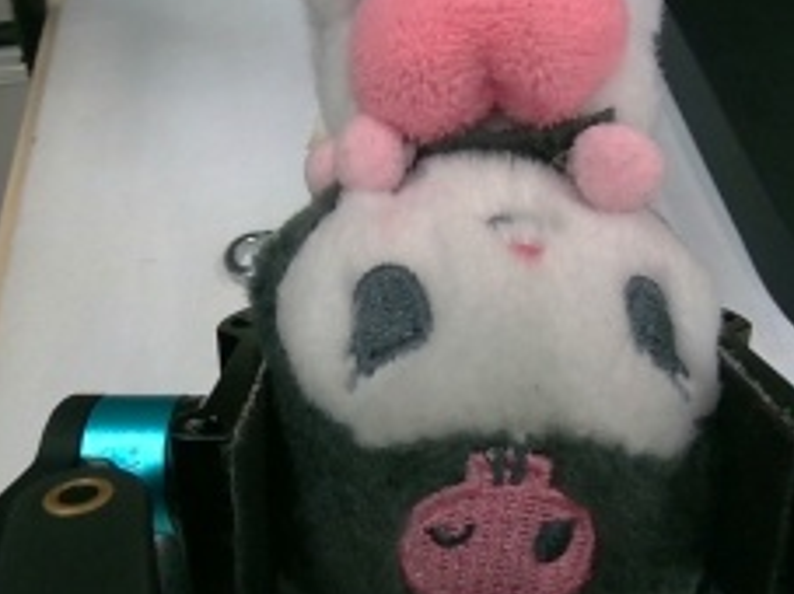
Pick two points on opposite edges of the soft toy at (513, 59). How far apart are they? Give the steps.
Physical size ≈ 3.4 cm
Edge pixels: (316, 59), (655, 59)
Size in the image = 655 - 316 = 339 px
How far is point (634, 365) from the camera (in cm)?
6.4
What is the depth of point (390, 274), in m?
0.06
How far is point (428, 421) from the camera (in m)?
0.06
